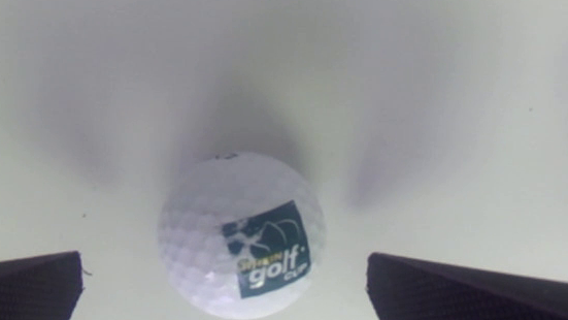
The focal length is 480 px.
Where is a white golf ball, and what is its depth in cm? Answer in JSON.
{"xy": [241, 229], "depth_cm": 10.1}
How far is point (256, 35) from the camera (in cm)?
14.6
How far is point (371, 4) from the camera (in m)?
0.143
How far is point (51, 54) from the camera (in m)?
0.153
